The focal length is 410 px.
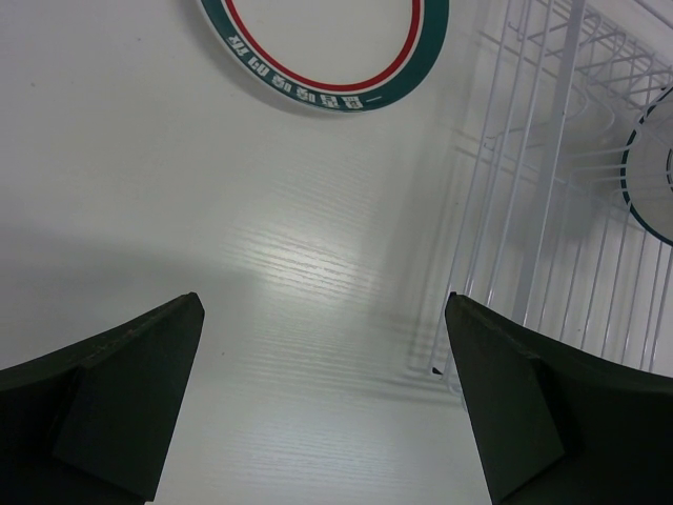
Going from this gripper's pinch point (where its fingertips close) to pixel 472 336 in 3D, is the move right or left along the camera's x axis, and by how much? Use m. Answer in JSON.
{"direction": "right", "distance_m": 0.047}

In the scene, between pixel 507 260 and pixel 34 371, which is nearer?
pixel 34 371

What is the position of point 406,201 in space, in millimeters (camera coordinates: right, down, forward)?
(53, -42, 334)

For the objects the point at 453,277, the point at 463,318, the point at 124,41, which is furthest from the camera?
the point at 453,277

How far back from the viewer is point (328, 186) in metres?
0.308

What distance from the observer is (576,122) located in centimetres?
40.9

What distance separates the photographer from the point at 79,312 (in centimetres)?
24.6

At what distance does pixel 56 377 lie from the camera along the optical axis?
0.076 metres

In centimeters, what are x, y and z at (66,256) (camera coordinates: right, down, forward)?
(-16.3, 0.2, 24.4)

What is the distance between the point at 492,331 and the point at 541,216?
0.166m

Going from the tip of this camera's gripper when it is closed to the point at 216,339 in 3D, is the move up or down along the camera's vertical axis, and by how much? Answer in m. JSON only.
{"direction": "down", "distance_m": 0.039}

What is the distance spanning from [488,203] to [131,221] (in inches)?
11.24

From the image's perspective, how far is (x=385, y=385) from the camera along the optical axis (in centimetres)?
32.6

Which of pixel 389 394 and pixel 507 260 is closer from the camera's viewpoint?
pixel 389 394

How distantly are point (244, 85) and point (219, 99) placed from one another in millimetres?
21

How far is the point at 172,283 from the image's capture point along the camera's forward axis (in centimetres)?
26.6

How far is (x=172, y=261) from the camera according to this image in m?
0.266

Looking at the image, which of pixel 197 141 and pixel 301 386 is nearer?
pixel 197 141

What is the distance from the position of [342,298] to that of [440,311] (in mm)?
91

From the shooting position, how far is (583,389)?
6.8 centimetres

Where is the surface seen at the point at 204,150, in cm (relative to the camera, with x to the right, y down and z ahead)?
(-9.1, -6.8, 27.4)

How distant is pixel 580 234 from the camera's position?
0.411m

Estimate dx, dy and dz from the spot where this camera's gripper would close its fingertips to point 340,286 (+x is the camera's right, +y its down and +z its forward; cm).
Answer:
(0.6, 0.7, 16.1)

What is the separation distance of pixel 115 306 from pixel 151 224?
0.055 metres

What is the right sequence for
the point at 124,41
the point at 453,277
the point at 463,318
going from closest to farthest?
the point at 463,318 → the point at 124,41 → the point at 453,277

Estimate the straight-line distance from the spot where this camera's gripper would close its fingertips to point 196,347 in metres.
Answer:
0.048

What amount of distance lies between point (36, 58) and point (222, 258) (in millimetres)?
158
